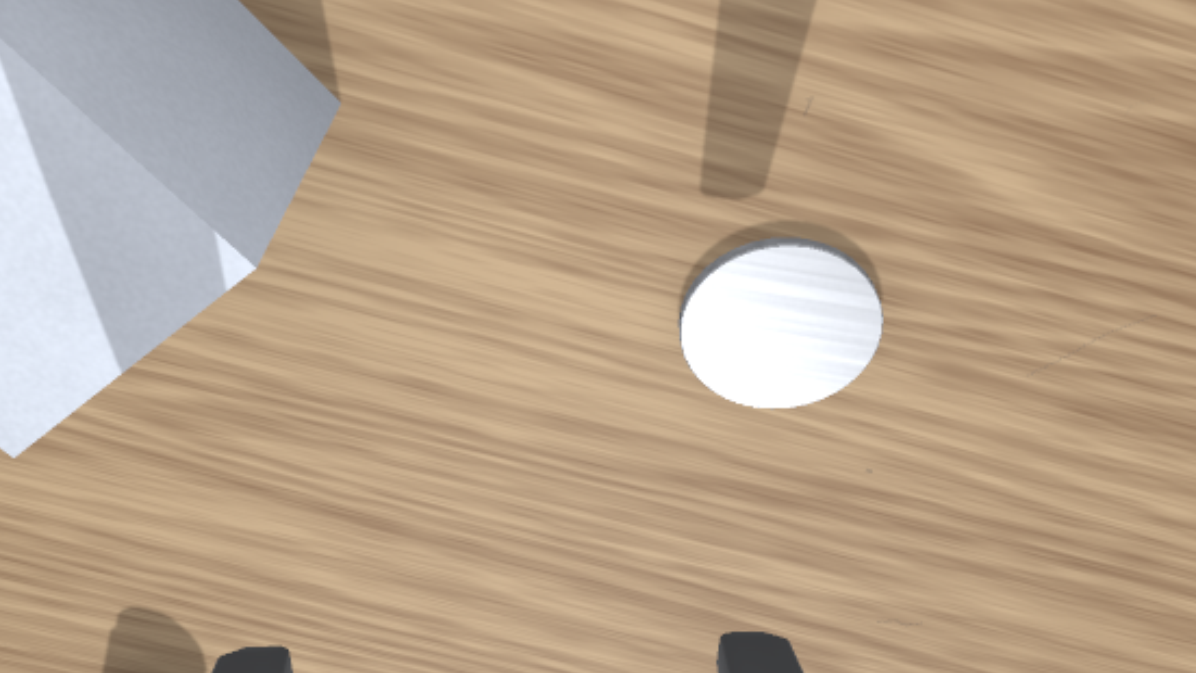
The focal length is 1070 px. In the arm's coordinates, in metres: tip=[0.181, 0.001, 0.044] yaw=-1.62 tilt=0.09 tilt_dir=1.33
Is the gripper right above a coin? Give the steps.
Coin: at (780, 322)
Where the gripper would land: (525, 433)
Gap right in the picture ≈ 0.032 m
Gap up in the picture ≈ 0.022 m
Picture right, in the arm's axes = (cos(yaw), sin(yaw)) = (cos(-1.62), sin(-1.62)) = (-0.049, -0.999)
Picture up, in the arm's axes = (-sin(yaw), cos(yaw)) = (0.999, -0.049)
Move = gap right × picture right + gap up × picture up = 0.032 × (-0.049, -0.999) + 0.022 × (0.999, -0.049) = (0.020, -0.033) m
Target = tip + move = (0.181, 0.001) + (0.020, -0.033) = (0.201, -0.032) m
Length of the move = √(0.020² + (-0.033)²) = 0.039 m
Lined up (within 0.02 m)? 0.039 ≥ 0.02, so no
